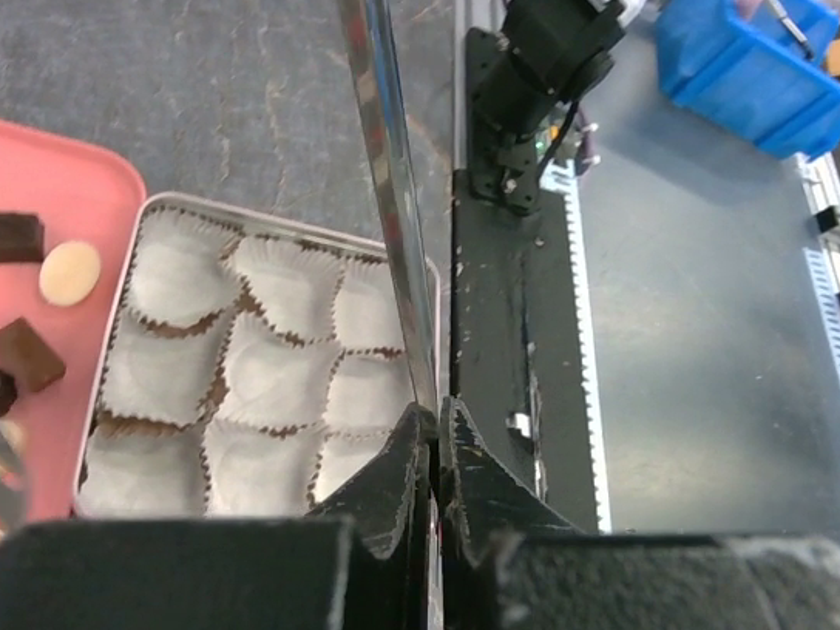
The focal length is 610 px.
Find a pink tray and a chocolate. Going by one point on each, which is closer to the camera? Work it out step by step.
Pink tray: pixel (82, 189), depth ~ 36.8 cm
Chocolate: pixel (17, 345), depth ~ 31.0 cm
Compare the depths: 31.0 < 36.8
Answer: chocolate
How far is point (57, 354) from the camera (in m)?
0.331
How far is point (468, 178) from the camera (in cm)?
51.5
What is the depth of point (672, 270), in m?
0.592
